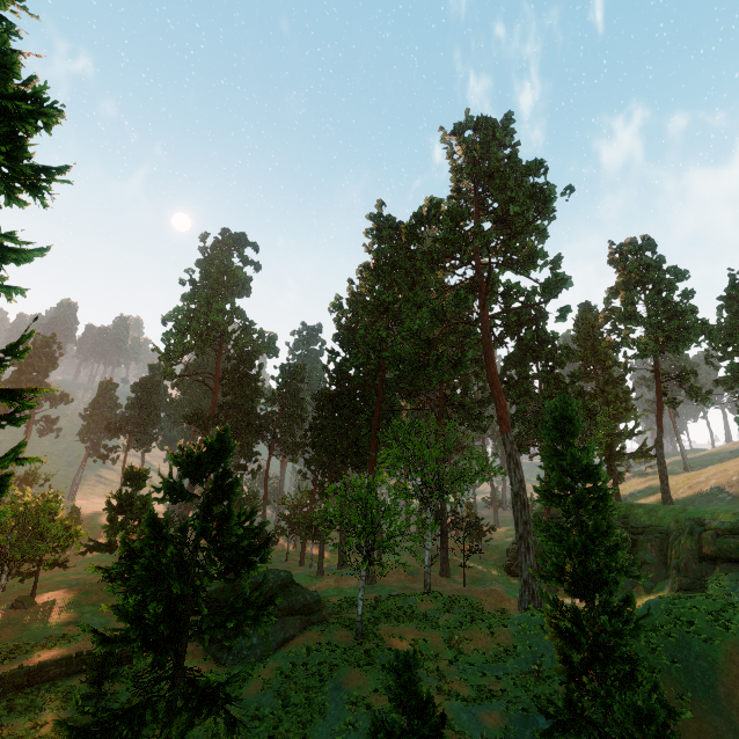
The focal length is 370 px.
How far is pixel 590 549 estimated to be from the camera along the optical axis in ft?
57.4

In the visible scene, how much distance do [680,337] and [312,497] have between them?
49.1m

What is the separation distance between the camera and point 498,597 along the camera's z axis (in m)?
33.5

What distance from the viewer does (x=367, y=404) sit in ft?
153

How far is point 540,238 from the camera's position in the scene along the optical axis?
1645 inches

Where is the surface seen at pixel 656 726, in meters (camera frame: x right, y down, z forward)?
(8.14, 10.13, 10.54)

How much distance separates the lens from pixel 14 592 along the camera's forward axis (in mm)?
35388

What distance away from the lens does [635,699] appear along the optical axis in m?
11.0

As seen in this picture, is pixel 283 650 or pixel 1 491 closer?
pixel 1 491

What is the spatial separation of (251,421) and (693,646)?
52571mm

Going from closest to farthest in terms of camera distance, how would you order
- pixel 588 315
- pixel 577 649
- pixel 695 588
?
pixel 577 649, pixel 695 588, pixel 588 315

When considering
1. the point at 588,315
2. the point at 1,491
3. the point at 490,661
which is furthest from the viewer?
the point at 588,315

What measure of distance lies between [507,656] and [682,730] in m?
8.86

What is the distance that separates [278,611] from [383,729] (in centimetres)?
1567

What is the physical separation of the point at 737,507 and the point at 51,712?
63.2m

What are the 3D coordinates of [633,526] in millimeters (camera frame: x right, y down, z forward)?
(24873, 14784, 35022)

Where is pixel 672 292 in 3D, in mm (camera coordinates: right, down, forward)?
(34132, -8727, 41782)

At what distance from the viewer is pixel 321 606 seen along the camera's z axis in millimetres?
28174

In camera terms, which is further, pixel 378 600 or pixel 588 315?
pixel 588 315

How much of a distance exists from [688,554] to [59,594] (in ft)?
176

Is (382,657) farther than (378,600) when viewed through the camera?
No

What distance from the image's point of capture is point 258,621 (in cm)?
1557

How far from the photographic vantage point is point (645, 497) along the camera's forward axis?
2313 inches
